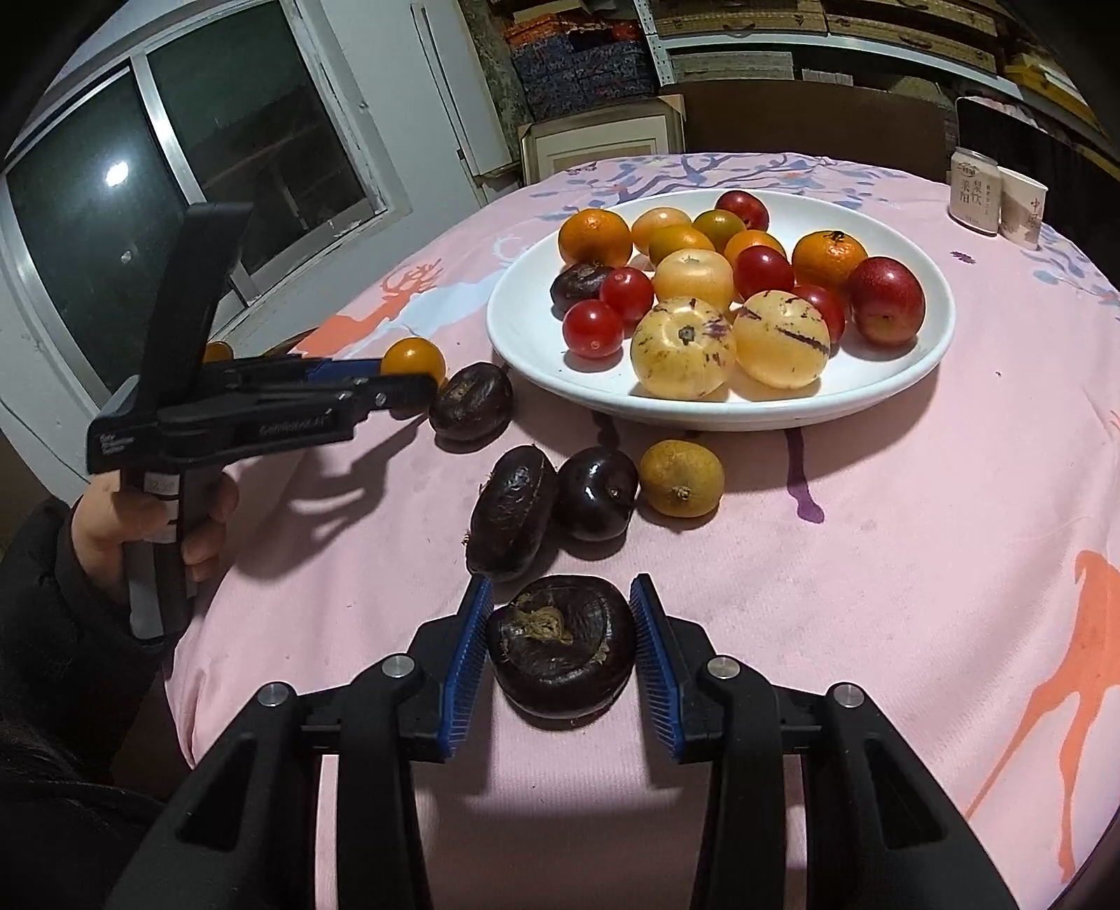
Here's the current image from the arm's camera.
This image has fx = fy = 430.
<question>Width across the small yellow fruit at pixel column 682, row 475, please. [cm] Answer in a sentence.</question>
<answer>The true width of the small yellow fruit at pixel column 682, row 475 is 2.8 cm.</answer>
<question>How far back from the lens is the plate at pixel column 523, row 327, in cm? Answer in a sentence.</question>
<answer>Looking through the camera, the plate at pixel column 523, row 327 is about 21.9 cm away.</answer>
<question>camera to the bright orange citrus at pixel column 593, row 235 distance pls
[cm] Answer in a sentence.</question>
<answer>The bright orange citrus at pixel column 593, row 235 sits 23.1 cm from the camera.</answer>
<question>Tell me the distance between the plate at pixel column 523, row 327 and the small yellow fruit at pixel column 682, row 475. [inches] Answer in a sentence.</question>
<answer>In the real scene, the plate at pixel column 523, row 327 and the small yellow fruit at pixel column 682, row 475 are separated by 5.2 in, point to point.</answer>
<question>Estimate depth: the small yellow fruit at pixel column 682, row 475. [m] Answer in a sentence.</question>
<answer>Along the camera's viewing axis, the small yellow fruit at pixel column 682, row 475 is 0.132 m out.</answer>
